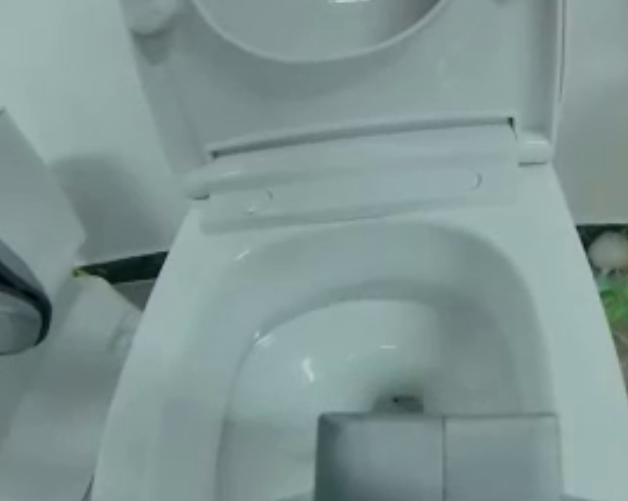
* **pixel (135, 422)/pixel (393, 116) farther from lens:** pixel (393, 116)
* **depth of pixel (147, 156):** 806 mm
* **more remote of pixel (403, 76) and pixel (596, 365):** pixel (403, 76)
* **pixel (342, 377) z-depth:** 427 mm
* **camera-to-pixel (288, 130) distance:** 358 mm
